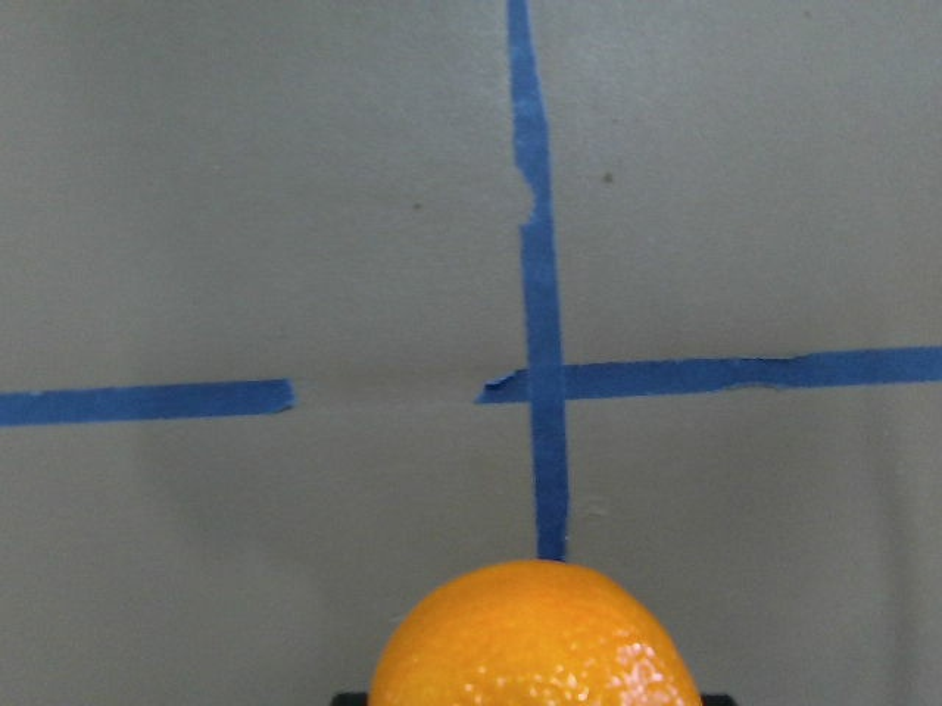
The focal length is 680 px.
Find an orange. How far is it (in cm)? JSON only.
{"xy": [518, 633], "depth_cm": 13.2}
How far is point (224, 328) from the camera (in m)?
0.195
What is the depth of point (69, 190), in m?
0.198
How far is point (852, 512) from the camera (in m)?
0.187
